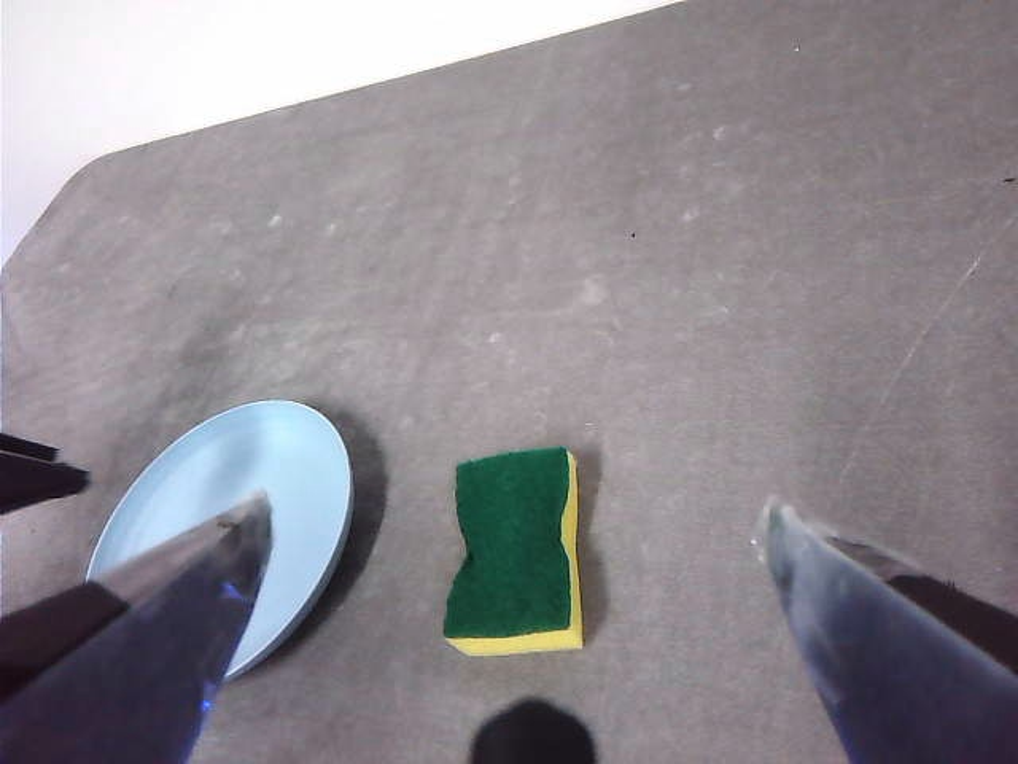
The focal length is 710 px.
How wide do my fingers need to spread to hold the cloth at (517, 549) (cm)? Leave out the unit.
6

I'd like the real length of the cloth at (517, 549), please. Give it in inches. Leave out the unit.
4

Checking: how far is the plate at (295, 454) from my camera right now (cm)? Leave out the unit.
50

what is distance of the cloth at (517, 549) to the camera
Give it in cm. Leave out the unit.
37

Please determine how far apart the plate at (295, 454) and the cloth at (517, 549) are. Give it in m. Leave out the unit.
0.21

